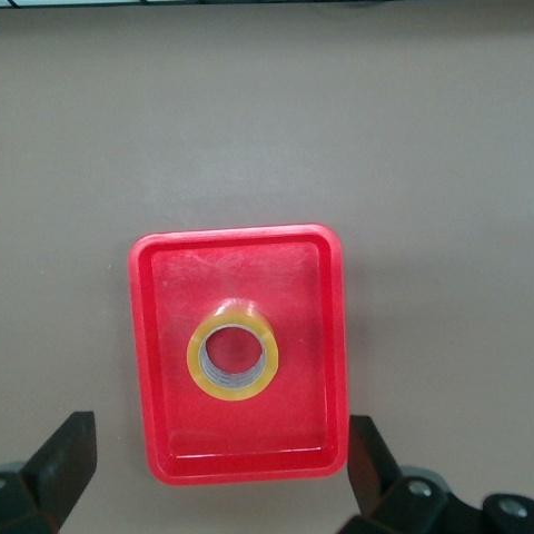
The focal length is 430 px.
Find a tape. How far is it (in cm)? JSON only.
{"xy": [227, 386], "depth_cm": 53.4}
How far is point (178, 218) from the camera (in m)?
0.557
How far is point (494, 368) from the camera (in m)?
0.580
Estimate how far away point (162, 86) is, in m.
0.539
